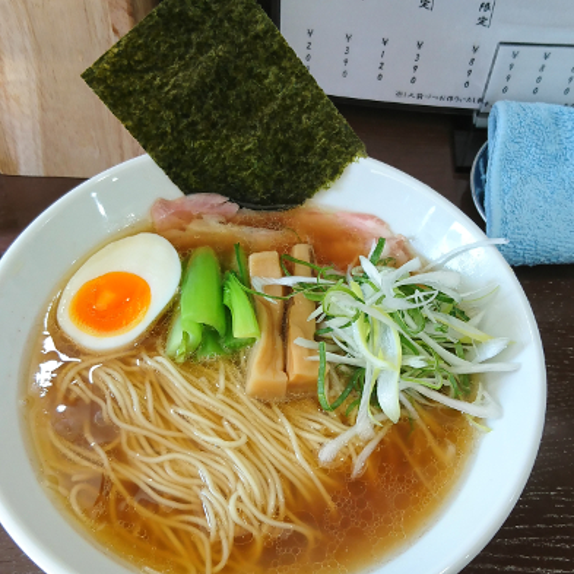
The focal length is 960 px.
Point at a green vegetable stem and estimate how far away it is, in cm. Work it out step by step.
Location: (211, 310)
Endpoints: (203, 358), (235, 247)
Span in the image = √((235 − 203)² + (358 − 247)²) = 116 px
Real span ≈ 4.4 cm
Distance from the camera = focal length × real span ÷ span in the image = 960 × 4.4 ÷ 116 = 36.4 cm
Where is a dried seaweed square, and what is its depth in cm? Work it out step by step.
Location: (224, 97)
Endpoints: (139, 24), (329, 184)
Span in the image = √((329 − 139)² + (184 − 24)²) = 248 px
Real span ≈ 9.5 cm
Distance from the camera = focal length × real span ÷ span in the image = 960 × 9.5 ÷ 248 = 36.8 cm
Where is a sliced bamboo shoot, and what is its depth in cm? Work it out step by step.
Location: (301, 329)
Endpoints: (300, 393), (301, 243)
Span in the image = √((301 − 300)² + (393 − 243)²) = 150 px
Real span ≈ 5.6 cm
Distance from the camera = focal length × real span ÷ span in the image = 960 × 5.6 ÷ 150 = 35.8 cm
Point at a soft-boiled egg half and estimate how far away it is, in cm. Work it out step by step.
Location: (120, 292)
Endpoints: (70, 338), (171, 246)
Span in the image = √((171 − 70)² + (338 − 246)²) = 137 px
Real span ≈ 5.3 cm
Distance from the camera = focal length × real span ÷ span in the image = 960 × 5.3 ÷ 137 = 37.1 cm
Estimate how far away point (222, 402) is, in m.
0.362
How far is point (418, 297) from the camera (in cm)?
34.7
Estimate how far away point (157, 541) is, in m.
0.329
